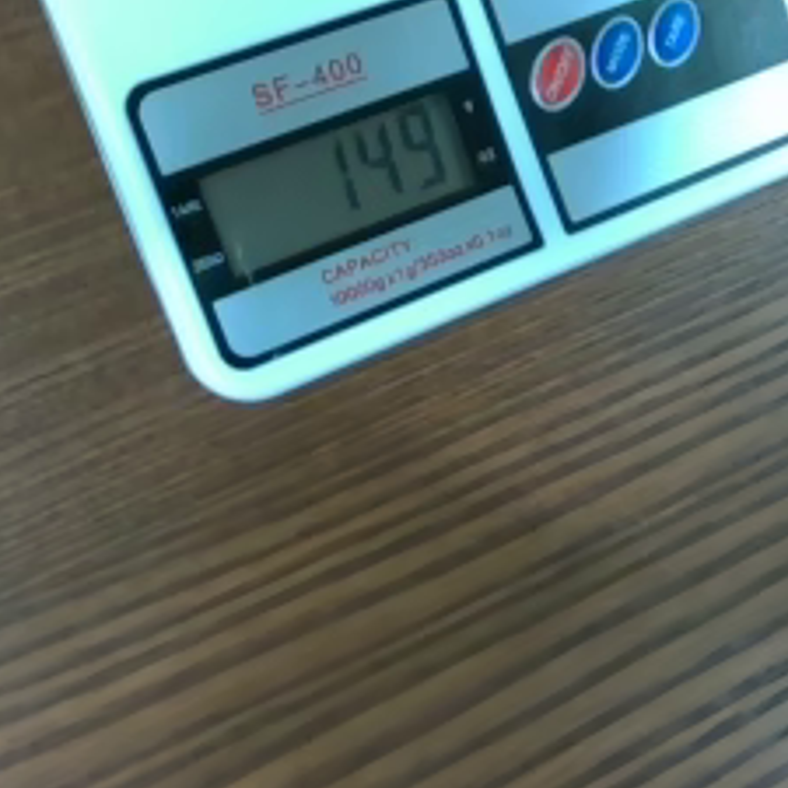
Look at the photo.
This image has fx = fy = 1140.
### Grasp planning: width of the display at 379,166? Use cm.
about 2.0 cm

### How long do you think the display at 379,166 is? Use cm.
about 5.0 cm

